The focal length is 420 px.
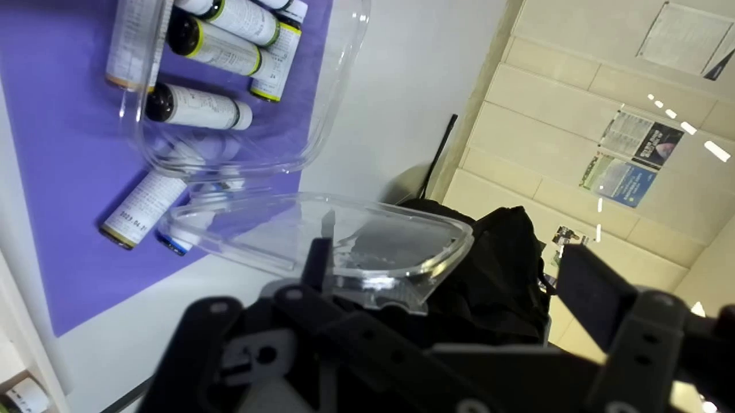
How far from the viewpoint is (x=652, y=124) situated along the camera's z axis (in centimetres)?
374.7

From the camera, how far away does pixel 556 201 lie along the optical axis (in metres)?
4.385

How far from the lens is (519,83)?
13.359ft

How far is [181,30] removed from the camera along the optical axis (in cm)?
24.0

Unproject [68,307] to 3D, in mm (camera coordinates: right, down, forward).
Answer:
(-203, 67, 285)

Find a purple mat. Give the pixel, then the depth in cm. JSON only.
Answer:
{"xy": [63, 190], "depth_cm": 24.4}

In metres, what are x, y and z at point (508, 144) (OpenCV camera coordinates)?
(1.438, -0.660, 4.358)

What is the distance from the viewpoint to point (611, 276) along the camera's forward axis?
0.129 m

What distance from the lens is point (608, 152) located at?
3.991 metres

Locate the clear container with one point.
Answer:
(336,104)

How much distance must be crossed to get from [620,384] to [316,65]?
1.246 ft

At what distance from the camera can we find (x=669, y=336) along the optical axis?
0.304 ft

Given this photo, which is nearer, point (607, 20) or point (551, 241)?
point (607, 20)

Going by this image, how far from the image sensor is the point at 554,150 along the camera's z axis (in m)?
4.184

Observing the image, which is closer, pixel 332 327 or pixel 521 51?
pixel 332 327

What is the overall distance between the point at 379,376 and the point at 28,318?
10.40 inches

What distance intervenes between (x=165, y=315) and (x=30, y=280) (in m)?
0.139

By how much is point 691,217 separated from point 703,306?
0.801 m

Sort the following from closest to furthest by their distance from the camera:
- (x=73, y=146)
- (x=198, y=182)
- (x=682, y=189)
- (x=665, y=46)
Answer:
(x=73, y=146)
(x=198, y=182)
(x=665, y=46)
(x=682, y=189)

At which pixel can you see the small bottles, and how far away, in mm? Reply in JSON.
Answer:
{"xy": [207, 108], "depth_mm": 275}
